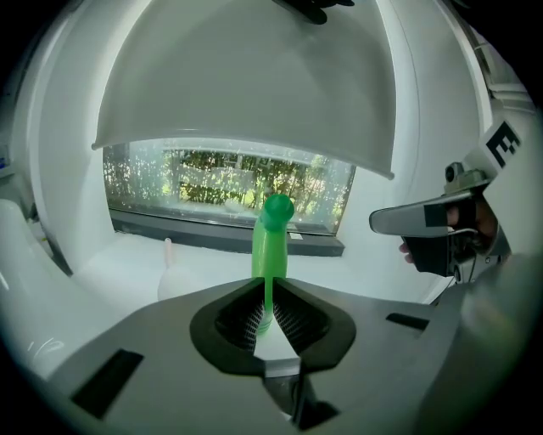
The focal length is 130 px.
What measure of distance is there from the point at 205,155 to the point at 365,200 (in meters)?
0.573

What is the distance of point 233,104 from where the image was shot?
0.177 m

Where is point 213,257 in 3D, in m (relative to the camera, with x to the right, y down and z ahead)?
(-0.172, 0.117, 0.351)

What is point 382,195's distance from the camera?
0.994 feet

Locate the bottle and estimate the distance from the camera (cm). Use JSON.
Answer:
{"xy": [271, 242], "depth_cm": 11.1}

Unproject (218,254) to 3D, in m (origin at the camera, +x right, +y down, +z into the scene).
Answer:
(-0.160, 0.112, 0.363)

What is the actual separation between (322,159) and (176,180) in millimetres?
567

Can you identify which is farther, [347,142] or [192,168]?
[192,168]

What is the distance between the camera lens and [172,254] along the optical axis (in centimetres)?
32.1

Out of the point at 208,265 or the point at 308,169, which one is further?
the point at 308,169

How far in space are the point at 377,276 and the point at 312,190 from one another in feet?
1.190

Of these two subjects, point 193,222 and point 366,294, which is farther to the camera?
point 193,222

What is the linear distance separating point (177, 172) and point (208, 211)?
0.197 meters

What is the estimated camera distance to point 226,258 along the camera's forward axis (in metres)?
0.357

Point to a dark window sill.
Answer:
(230, 234)

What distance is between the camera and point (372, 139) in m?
0.213

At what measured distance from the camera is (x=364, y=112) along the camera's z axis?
0.623 feet

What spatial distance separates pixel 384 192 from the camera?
29.5 centimetres

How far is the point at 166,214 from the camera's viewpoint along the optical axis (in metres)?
0.419
